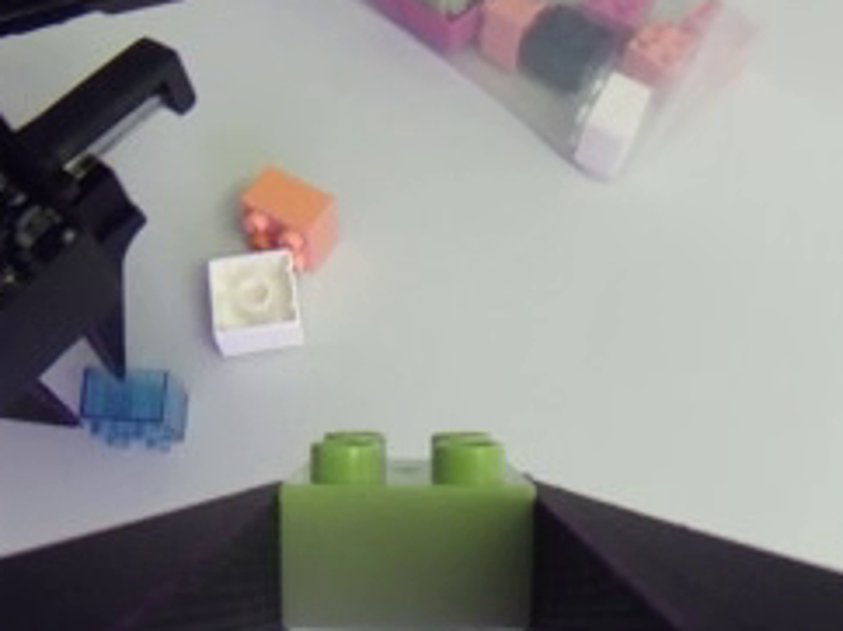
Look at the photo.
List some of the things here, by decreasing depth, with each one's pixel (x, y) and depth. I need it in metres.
1. white toy brick: [618, 109]; 0.301 m
2. white toy brick: [256, 298]; 0.293 m
3. orange toy brick: [280, 210]; 0.292 m

